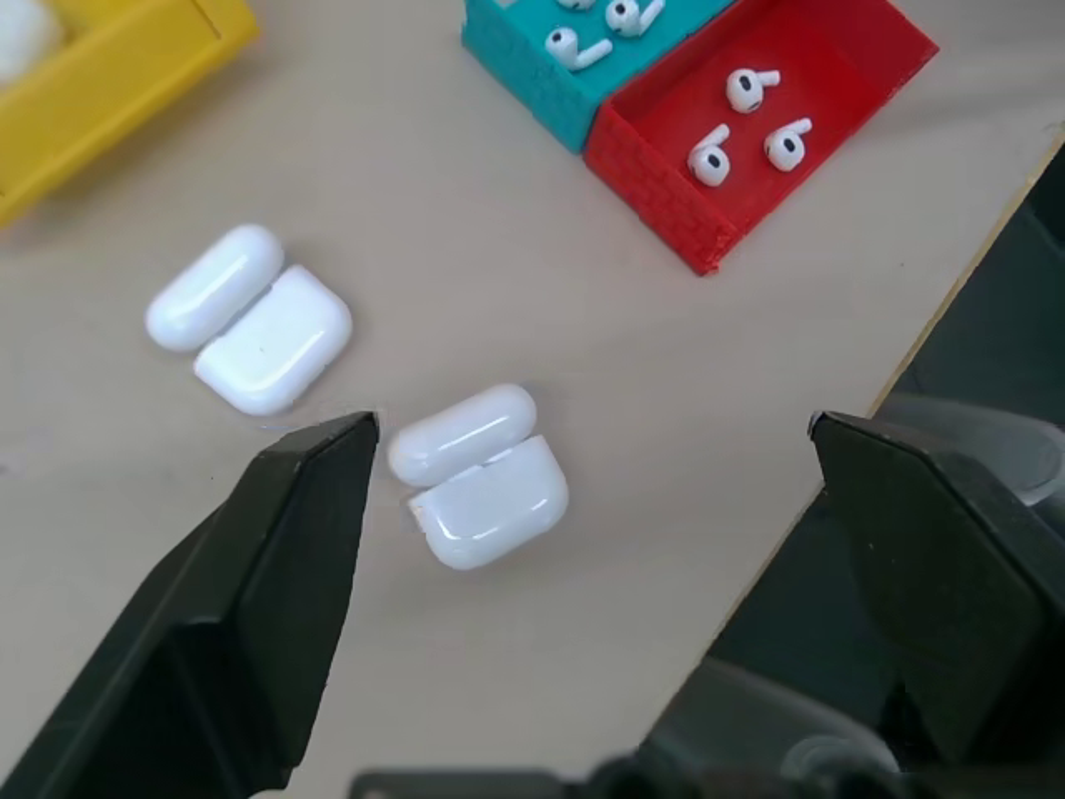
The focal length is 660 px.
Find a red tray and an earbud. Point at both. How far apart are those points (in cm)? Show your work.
Red tray: pixel (844, 54), depth ≈ 30.2 cm
Earbud: pixel (786, 150), depth ≈ 27.6 cm
Offset across the image ≈ 6.7 cm
Depth offset = 30.2 - 27.6 = 2.6 cm
Total distance = sqrt(offset across the image^2 + depth offset^2) = sqrt(6.7^2 + 2.6^2) = 7.2 cm
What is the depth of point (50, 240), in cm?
22.0
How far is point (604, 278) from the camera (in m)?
0.25
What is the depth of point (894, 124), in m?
0.29
